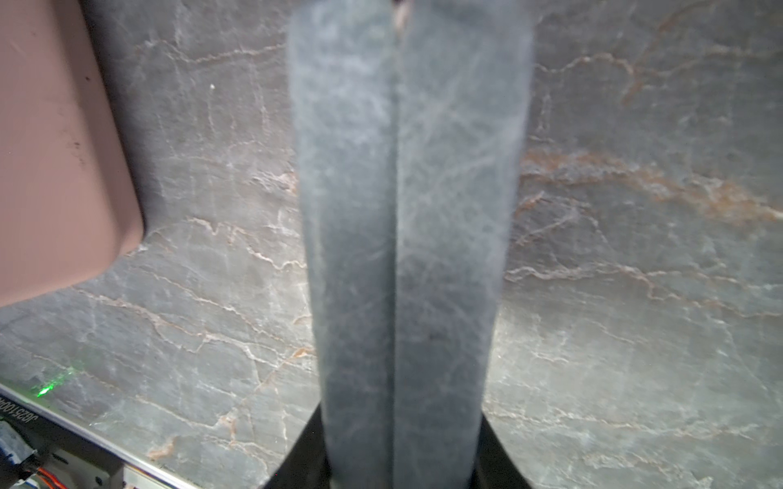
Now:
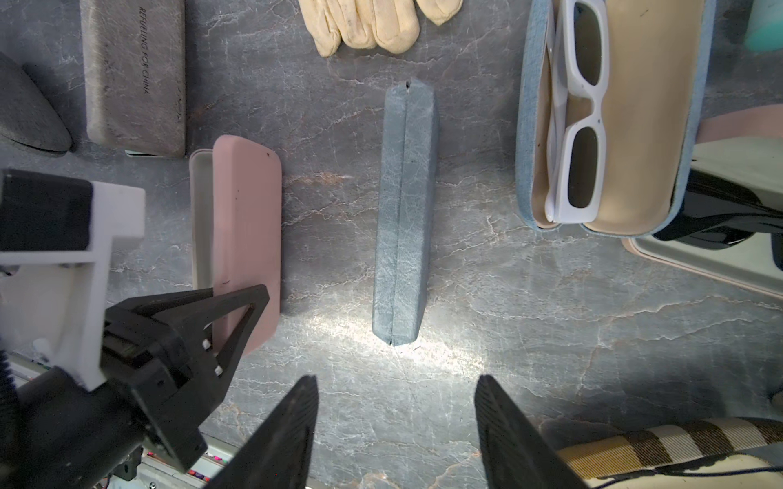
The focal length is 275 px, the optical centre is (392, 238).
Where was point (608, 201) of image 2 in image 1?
out of view
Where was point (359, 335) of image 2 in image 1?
out of view
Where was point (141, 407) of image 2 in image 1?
moved
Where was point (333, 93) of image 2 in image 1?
out of view
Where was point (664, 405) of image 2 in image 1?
out of view
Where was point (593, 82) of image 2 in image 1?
out of view
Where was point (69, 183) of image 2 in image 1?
moved
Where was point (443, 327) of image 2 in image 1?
out of view
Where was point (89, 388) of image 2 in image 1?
out of view
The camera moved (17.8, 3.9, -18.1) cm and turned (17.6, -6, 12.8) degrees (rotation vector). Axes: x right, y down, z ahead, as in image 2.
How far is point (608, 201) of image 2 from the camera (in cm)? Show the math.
In image 1: out of view, so can't triangulate
Depth: about 19.5 cm
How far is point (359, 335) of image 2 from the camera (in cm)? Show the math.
In image 1: out of view, so can't triangulate
Depth: about 26.4 cm
